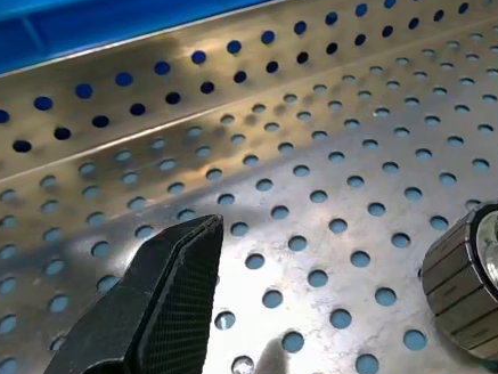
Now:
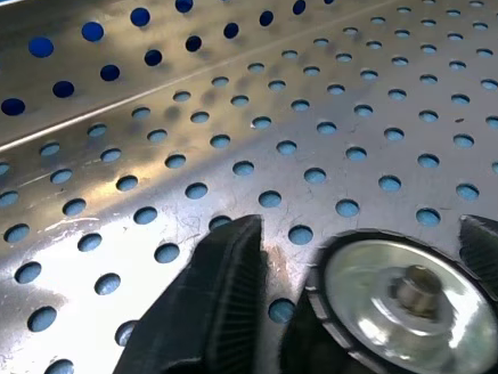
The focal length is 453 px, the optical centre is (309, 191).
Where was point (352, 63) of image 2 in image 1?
[454, 71]
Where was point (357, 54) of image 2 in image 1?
[457, 63]
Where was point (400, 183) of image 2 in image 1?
[489, 164]
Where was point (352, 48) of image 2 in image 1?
[454, 59]
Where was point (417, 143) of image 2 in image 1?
out of view
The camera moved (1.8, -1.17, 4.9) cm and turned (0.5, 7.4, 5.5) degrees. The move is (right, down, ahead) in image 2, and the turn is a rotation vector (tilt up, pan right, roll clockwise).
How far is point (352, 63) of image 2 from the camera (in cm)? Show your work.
Same point in image 1: (454, 71)
Lens distortion: small
Corrected for the turn = (454, 71) rotated by (-0.5, -7.4, -5.5) degrees = (380, 69)
Disparity in x = 380 - 352 = 28 px
Pixels from centre = 380 - 309 = 71 px
Depth = (focal length * move right - pixels from centre * move ahead) / disparity = (453 * 1.8 - 71 * 4.9) / 28 = (815.4 - 347.9) / 28 = 467.5 / 28 = 16.7 cm
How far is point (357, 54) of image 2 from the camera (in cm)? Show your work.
Same point in image 1: (457, 63)
Lens distortion: small
Corrected for the turn = (457, 63) rotated by (-0.5, -7.4, -5.5) degrees = (382, 61)
Disparity in x = 382 - 357 = 25 px
Pixels from centre = 382 - 309 = 73 px
Depth = (focal length * move right - pixels from centre * move ahead) / disparity = (453 * 1.8 - 73 * 4.9) / 25 = (815.4 - 357.7) / 25 = 457.7 / 25 = 18.3 cm
